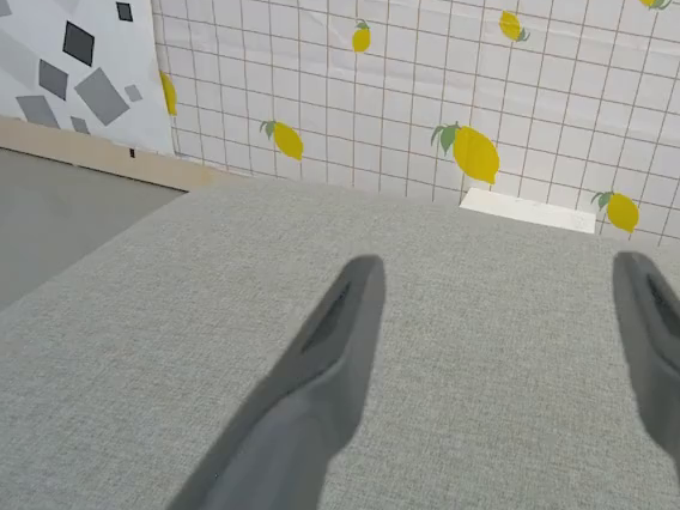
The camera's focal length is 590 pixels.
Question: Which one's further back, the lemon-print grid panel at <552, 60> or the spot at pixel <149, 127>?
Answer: That's the spot at pixel <149, 127>.

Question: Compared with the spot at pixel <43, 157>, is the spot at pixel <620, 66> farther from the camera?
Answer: nope

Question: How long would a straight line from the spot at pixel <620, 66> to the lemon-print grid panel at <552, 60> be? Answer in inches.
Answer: I get 4.0 in.

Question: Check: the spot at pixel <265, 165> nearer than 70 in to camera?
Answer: yep

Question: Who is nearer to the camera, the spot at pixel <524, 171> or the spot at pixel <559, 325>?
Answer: Closer: the spot at pixel <559, 325>

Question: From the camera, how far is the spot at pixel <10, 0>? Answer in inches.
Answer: I'd estimate 46.9 in.

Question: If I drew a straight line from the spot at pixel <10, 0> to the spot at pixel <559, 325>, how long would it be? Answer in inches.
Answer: Around 48.9 in, point to point.

